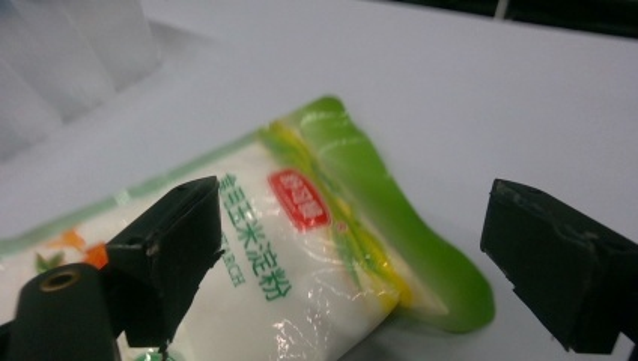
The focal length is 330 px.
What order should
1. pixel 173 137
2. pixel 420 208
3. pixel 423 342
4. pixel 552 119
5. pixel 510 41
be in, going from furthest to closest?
pixel 510 41 → pixel 173 137 → pixel 552 119 → pixel 420 208 → pixel 423 342

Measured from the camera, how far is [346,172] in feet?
0.598

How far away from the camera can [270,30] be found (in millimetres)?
336

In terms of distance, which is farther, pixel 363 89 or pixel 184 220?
pixel 363 89

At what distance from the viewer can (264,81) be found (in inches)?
10.91

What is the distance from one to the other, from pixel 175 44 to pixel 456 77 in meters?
0.280

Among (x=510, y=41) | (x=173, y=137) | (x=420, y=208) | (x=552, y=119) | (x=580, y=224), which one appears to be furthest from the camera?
(x=510, y=41)

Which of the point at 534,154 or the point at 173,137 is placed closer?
the point at 534,154

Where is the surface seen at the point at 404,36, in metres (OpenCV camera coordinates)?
(0.079, -0.132, 0.299)

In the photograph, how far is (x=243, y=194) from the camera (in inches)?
6.21

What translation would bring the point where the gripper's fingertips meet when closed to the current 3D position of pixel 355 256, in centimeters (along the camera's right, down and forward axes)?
(0.7, 2.5, 2.4)

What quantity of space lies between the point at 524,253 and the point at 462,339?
79mm

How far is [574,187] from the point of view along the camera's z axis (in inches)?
6.98

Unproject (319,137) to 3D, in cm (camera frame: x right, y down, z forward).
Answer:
(0.1, -2.6, 19.7)

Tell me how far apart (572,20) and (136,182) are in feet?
6.327

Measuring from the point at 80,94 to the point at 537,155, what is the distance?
1.117ft

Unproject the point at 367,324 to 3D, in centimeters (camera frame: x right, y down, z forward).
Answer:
(1.9, 5.4, 12.3)

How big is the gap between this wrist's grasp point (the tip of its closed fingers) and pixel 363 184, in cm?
6.9

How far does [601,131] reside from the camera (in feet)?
0.657

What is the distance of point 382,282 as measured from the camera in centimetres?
12.9

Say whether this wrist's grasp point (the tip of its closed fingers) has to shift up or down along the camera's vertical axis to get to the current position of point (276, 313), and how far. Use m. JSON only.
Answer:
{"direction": "down", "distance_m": 0.045}

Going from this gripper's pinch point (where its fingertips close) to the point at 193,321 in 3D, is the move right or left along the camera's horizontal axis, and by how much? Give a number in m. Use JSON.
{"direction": "left", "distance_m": 0.057}

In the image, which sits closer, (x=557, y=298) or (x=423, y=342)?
(x=557, y=298)

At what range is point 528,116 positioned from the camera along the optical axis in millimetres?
216

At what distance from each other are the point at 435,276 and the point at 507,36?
23.9 cm

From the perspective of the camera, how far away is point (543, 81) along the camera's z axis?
23.7 centimetres

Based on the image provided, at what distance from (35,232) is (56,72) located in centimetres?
12.5
